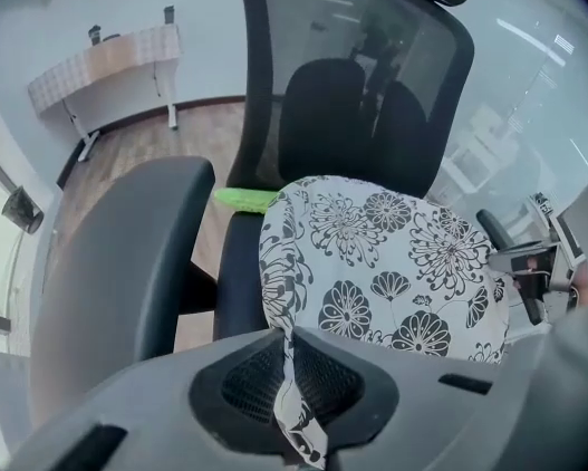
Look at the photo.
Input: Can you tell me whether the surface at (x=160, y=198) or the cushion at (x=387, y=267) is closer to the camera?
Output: surface at (x=160, y=198)
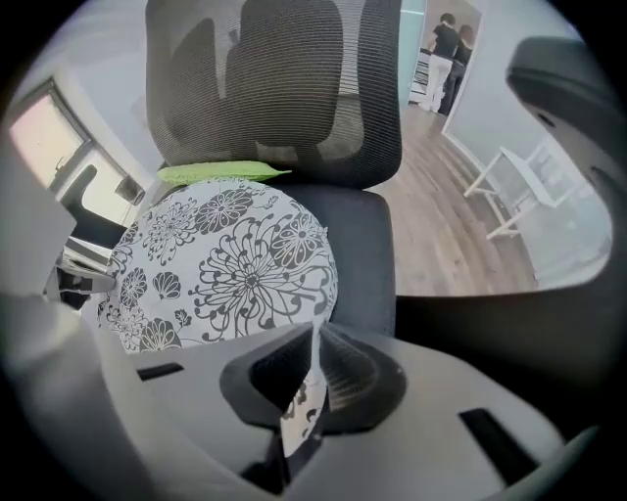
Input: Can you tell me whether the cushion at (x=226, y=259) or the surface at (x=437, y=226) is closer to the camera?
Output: cushion at (x=226, y=259)
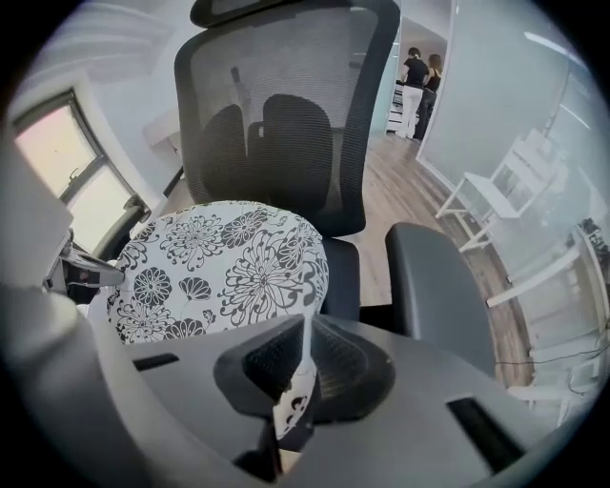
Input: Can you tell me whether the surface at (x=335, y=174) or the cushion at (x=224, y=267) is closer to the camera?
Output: cushion at (x=224, y=267)
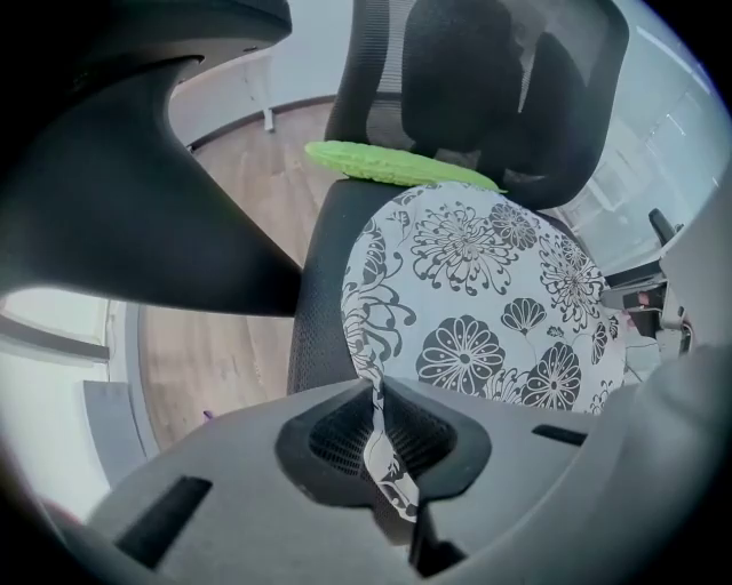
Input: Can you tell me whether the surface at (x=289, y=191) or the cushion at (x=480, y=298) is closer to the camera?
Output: cushion at (x=480, y=298)
